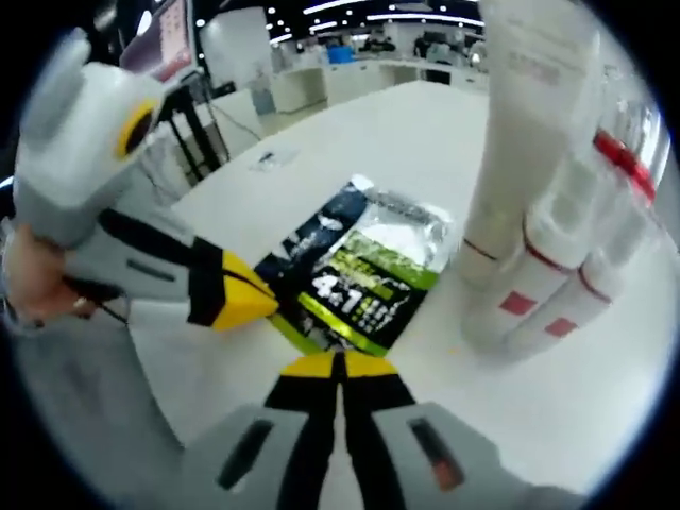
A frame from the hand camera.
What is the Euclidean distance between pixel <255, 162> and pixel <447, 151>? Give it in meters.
0.284 m.
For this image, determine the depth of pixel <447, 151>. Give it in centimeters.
26.0 cm.
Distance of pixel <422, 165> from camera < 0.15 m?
No.
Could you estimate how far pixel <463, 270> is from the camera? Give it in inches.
5.4 in.
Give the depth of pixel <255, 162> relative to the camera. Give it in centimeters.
30.6 cm.
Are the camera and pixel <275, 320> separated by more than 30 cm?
No.
